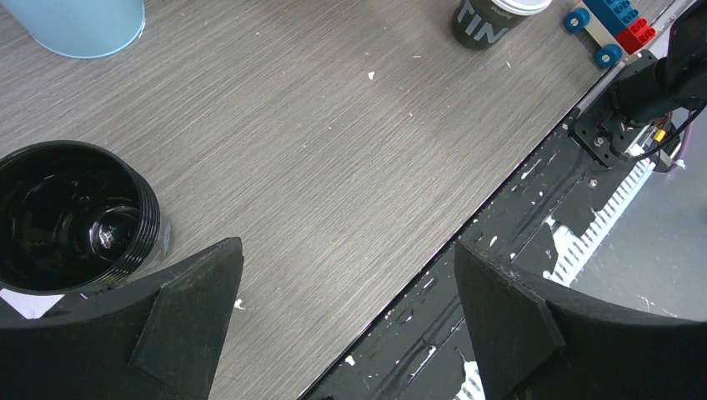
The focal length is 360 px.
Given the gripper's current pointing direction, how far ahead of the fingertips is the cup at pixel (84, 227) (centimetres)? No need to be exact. 8 centimetres
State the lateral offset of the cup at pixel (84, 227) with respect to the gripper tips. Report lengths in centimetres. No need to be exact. left 21 centimetres
